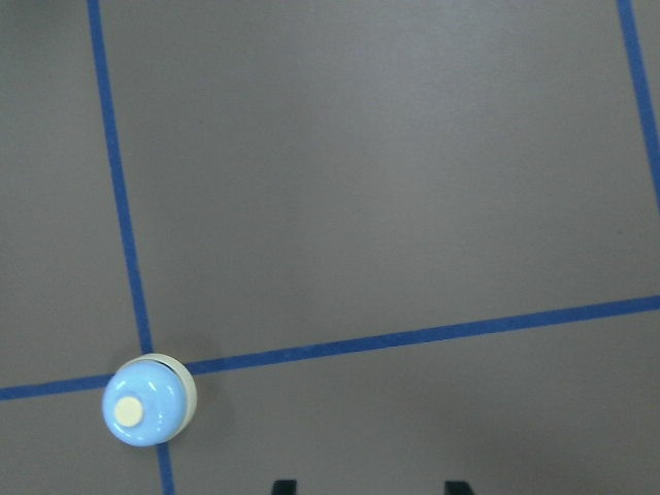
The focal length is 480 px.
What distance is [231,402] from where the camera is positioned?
0.36 meters

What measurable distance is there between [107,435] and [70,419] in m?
0.03

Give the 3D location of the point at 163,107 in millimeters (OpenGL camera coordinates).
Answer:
(-130, 108, -370)

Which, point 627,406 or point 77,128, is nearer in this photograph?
point 627,406

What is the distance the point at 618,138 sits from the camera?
0.34 meters

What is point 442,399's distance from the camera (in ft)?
1.13

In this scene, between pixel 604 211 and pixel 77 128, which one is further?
pixel 77 128

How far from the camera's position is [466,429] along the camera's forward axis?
1.125 feet

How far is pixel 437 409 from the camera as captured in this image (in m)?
0.34

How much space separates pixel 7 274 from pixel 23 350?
6.2cm

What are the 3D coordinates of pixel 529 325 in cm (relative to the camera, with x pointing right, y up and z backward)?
(14.2, -5.7, -33.9)

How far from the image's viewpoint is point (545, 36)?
342mm

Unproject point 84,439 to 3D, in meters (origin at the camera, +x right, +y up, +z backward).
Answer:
(-0.194, -0.153, -0.373)

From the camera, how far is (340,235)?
0.35 metres

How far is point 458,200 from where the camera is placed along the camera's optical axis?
346 millimetres

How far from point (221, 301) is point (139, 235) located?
83 millimetres

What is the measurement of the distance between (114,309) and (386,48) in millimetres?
288

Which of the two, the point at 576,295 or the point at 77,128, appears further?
the point at 77,128

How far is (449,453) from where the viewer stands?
344 millimetres

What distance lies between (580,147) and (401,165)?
4.96 inches

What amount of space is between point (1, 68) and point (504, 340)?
44.9 centimetres
